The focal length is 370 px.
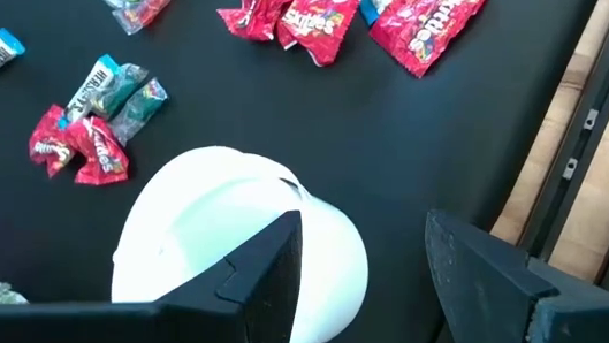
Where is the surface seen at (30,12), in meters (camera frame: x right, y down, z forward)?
(-0.343, -0.201, 0.486)

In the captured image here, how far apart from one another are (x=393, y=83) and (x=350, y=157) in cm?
7.1

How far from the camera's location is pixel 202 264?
291 millimetres

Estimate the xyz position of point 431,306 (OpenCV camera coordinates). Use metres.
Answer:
(0.093, 0.099, 0.268)

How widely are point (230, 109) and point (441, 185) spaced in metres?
0.207

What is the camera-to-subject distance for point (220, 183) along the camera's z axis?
25.7 cm

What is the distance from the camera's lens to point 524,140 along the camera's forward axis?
0.857 feet

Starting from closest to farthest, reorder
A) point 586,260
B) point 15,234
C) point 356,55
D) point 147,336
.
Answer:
point 147,336 < point 586,260 < point 356,55 < point 15,234

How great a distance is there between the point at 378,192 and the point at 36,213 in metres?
0.389

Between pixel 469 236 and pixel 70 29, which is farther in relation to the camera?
pixel 70 29

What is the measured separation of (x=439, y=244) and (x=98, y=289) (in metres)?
0.403

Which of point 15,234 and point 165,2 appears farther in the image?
point 15,234

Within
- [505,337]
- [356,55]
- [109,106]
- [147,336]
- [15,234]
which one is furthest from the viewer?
[15,234]

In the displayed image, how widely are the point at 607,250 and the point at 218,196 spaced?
0.271 meters

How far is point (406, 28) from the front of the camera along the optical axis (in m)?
0.294

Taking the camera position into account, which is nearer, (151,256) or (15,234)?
(151,256)

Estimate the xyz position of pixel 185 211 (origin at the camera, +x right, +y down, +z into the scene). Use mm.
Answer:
(-83, 28, 269)

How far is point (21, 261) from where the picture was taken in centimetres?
44.1

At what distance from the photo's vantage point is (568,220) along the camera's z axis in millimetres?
246

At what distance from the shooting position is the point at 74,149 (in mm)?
416

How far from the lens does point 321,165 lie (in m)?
0.321

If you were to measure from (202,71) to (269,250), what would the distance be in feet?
1.112

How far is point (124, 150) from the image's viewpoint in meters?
0.405
